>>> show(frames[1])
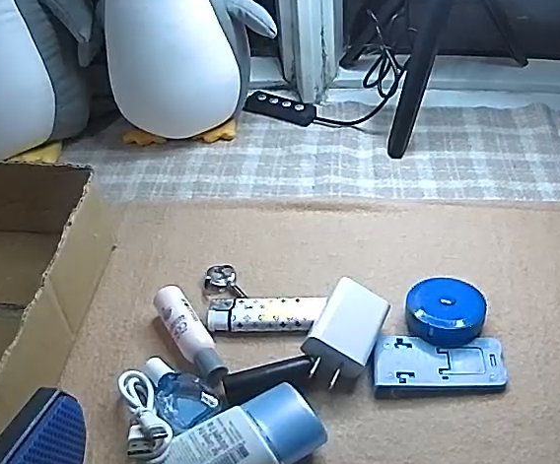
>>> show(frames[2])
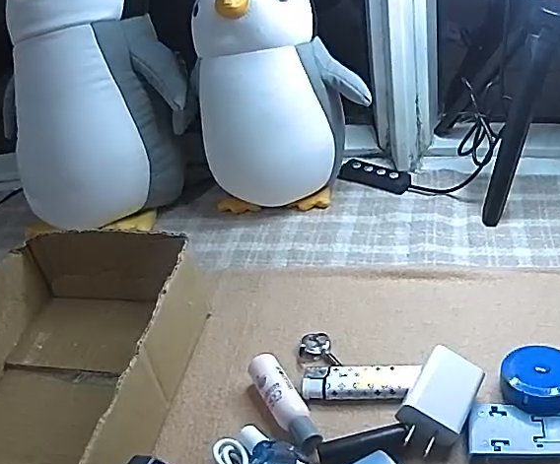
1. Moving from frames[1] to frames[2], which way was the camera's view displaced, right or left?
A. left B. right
A. left
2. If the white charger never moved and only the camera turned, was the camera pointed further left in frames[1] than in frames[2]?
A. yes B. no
B. no
